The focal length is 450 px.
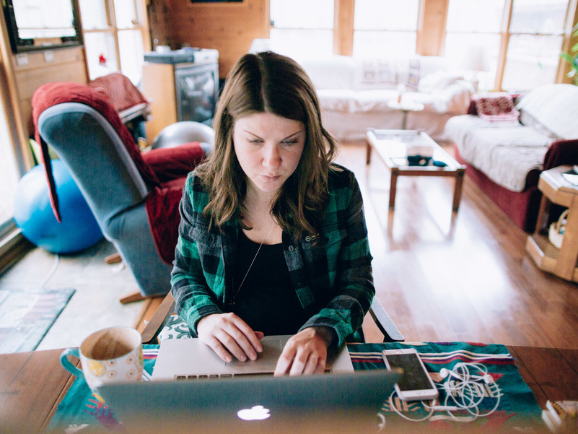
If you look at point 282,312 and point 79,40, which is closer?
point 282,312

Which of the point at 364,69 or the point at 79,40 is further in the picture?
the point at 364,69

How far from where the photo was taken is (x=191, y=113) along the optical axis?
481 cm

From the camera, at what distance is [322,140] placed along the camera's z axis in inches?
41.1

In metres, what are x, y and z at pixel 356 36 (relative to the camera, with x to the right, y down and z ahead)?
(0.94, -2.53, 6.34)

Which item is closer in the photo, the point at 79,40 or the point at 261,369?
the point at 261,369

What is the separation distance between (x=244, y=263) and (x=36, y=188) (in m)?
1.96

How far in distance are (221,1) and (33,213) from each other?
4642mm

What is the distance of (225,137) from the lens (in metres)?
1.07

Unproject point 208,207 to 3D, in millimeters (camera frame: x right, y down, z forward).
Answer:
(-191, -22, 1072)

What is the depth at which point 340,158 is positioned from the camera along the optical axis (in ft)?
15.9

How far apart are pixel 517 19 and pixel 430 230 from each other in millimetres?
4482

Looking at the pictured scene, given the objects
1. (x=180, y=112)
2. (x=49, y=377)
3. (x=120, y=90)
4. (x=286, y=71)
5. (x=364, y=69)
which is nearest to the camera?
(x=49, y=377)

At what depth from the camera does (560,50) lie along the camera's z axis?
6.08 m

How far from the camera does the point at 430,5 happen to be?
19.9 feet

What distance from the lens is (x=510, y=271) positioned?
2.65 m

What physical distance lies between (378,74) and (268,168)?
5417mm

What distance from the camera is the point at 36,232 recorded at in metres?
2.60

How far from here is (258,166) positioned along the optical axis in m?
0.94

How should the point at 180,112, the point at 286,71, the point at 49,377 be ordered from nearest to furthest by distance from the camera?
the point at 49,377, the point at 286,71, the point at 180,112

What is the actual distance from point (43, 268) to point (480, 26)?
6.15m

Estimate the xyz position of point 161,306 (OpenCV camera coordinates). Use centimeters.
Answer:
(-32, 23, 115)

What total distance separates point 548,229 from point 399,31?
14.0 feet
